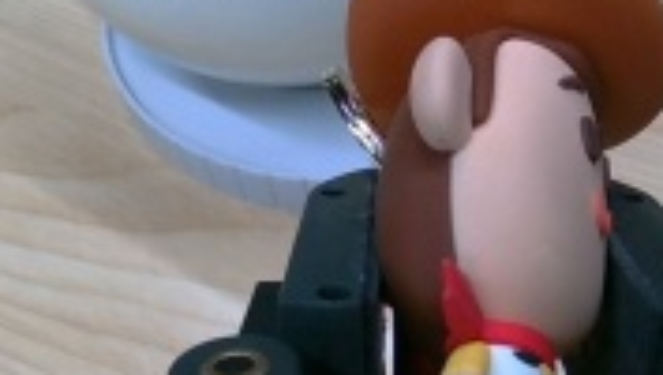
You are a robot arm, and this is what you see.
Q: How far does the spot at column 515, row 234 lie from the point of view of this shot?
A: About 0.080 m
Q: Assess if the spot at column 279, row 39 is at a larger distance from the camera than the spot at column 522, row 39.
A: Yes
Q: Give the depth of the cowboy figurine at column 503, row 253 relative to the camera.
A: About 0.080 m
